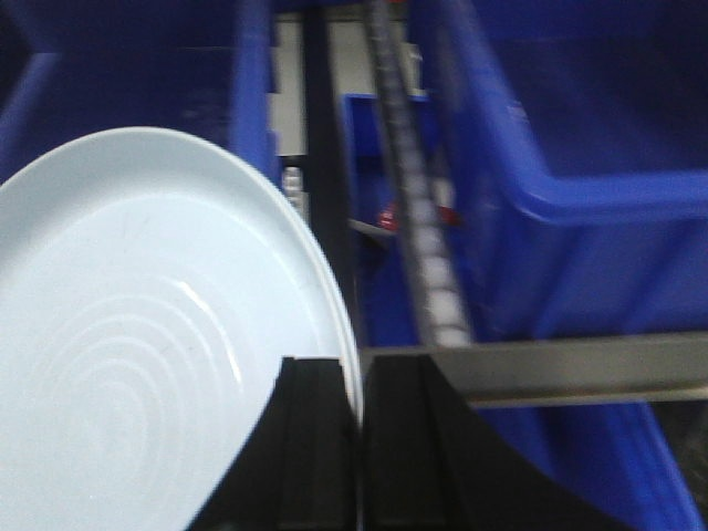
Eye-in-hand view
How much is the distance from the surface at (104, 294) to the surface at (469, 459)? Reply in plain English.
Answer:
That's roughly 142mm.
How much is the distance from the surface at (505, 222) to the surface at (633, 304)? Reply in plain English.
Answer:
That's roughly 125mm.
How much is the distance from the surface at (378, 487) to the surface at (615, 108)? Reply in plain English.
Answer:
That's roughly 660mm.
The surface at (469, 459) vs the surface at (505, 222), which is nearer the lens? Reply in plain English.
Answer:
It's the surface at (469, 459).
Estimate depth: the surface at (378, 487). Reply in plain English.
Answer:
Roughly 78mm.
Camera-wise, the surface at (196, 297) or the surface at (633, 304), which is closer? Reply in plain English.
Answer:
The surface at (196, 297) is closer to the camera.
